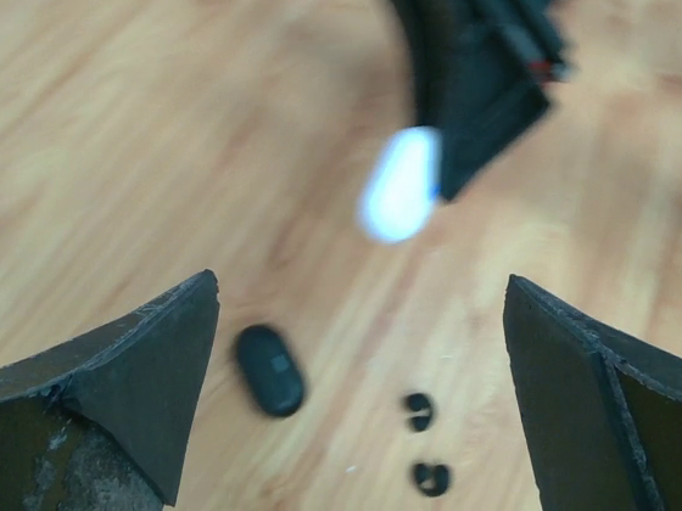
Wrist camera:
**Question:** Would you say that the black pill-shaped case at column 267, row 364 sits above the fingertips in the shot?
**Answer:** No.

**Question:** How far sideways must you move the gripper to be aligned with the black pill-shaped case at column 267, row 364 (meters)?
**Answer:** Left 0.065 m.

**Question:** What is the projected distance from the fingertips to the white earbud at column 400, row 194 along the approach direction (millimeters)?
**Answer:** 114 mm.

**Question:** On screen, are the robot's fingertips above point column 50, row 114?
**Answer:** No.

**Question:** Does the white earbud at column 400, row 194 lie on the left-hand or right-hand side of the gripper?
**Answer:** Right.

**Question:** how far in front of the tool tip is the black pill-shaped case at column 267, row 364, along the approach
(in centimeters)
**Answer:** 6.9 cm.

